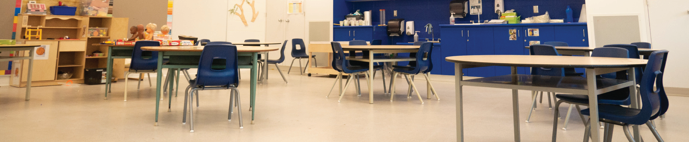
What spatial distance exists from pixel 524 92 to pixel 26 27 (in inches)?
254

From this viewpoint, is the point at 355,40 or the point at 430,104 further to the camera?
the point at 355,40

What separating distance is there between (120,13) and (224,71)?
460cm

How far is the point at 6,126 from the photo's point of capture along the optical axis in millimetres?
2984

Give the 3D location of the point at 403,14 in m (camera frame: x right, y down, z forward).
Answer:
(1.22, -1.15, 8.46)

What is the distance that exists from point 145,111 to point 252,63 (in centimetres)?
130

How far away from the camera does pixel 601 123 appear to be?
10.7 feet

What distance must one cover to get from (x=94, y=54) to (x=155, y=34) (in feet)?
4.58

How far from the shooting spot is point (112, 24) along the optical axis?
6086 mm

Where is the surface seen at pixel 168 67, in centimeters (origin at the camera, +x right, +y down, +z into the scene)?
(-128, -2, 299)

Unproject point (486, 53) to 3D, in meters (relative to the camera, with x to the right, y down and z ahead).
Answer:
(2.37, -0.28, 6.86)

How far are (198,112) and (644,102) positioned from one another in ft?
10.6

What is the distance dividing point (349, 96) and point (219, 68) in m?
2.13

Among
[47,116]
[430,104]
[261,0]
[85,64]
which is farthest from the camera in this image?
[261,0]

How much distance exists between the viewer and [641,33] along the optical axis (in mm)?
5406

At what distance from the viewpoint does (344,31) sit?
8.34 metres

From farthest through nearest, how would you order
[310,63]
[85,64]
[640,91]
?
[310,63]
[85,64]
[640,91]

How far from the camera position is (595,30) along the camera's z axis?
19.5ft

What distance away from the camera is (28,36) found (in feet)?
17.5

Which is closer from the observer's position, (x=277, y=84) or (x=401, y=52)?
(x=401, y=52)

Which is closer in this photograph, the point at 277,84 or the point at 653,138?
the point at 653,138

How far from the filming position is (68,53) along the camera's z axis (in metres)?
6.04

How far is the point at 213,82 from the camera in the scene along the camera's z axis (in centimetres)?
290
